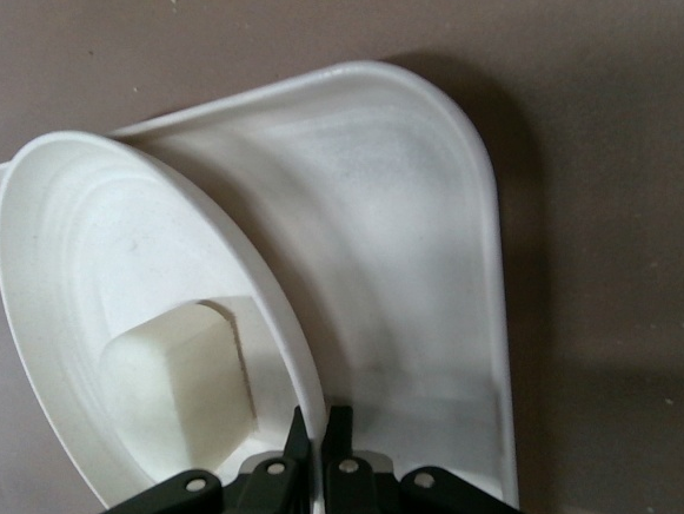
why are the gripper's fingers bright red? they're black, not red
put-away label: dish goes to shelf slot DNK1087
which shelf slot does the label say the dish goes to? slot DNK1087
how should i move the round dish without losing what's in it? keep a steady hold on the rim and level it out slowly.
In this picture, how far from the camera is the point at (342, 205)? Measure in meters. It's 0.140 m away.
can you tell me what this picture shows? a black gripper is at the rim of a tilted white bowl with a pale block in it, over a white tray on a brownish surface.
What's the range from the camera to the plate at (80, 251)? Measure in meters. The plate at (80, 251) sits about 0.211 m away.
